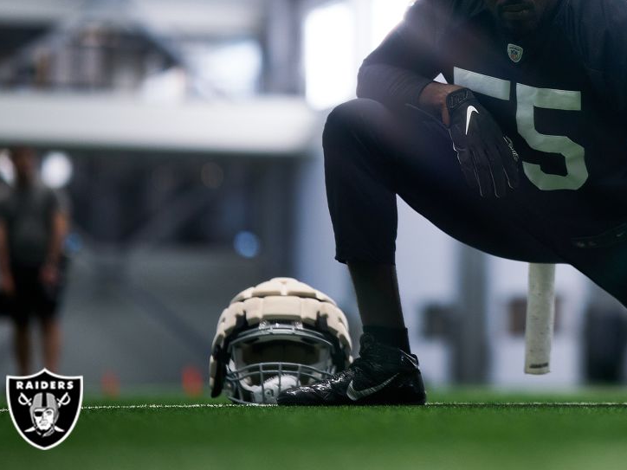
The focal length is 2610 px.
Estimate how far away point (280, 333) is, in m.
5.81
